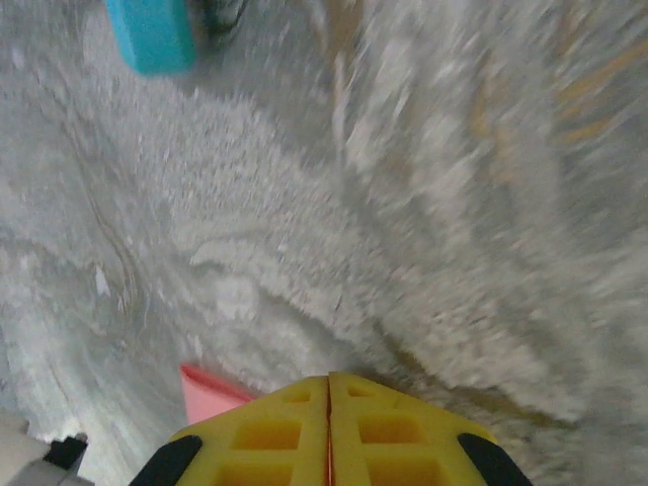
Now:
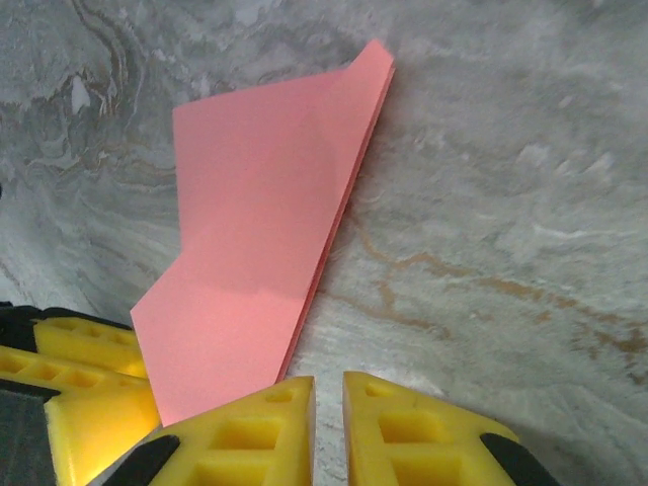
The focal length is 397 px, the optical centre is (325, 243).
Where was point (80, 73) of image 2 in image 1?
[101, 265]
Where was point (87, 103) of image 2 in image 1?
[108, 293]
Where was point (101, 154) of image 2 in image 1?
[122, 342]
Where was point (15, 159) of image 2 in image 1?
[58, 299]
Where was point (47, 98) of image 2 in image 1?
[77, 267]
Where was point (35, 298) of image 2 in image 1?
[81, 419]
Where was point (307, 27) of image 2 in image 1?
[276, 354]
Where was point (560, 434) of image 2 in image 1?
out of view
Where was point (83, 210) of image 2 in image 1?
[112, 376]
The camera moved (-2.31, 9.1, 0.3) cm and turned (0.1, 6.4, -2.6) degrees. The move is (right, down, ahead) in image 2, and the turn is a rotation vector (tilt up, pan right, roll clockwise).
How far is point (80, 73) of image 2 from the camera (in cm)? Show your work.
Match in image 1: (101, 265)
Lens distortion: small
With the camera's turn undone = (101, 265) rotated by (-0.1, -6.4, 2.6) degrees = (37, 255)
Disparity in y = 255 - 73 = 182 px
Pixels from centre = 255 - 243 = 12 px
Depth = (focal length * move down - pixels from centre * move ahead) / disparity = (397 * 9.1 - 12 * 0.3) / 182 = (3612.7 - 3.6) / 182 = 3609.1 / 182 = 19.8 cm
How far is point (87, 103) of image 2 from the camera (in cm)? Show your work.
Match in image 1: (108, 293)
Lens distortion: small
With the camera's turn undone = (108, 293) rotated by (-0.1, -6.4, 2.6) degrees = (44, 286)
Disparity in y = 286 - 103 = 183 px
Pixels from centre = 286 - 243 = 43 px
Depth = (focal length * move down - pixels from centre * move ahead) / disparity = (397 * 9.1 - 43 * 0.3) / 183 = (3612.7 - 12.9) / 183 = 3599.8 / 183 = 19.7 cm
